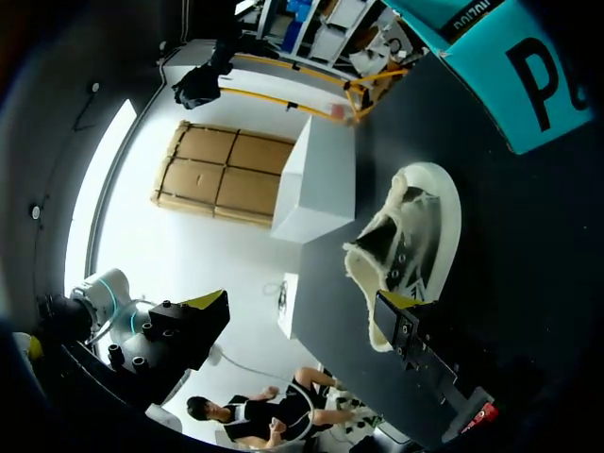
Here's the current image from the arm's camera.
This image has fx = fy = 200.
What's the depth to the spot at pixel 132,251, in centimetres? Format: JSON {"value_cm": 124.4}
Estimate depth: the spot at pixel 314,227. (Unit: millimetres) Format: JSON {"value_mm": 572}
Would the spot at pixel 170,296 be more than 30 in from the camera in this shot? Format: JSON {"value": true}
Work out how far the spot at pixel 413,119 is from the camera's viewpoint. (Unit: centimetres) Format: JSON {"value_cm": 29.8}
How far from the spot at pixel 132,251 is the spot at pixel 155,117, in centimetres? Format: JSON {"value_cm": 143.9}
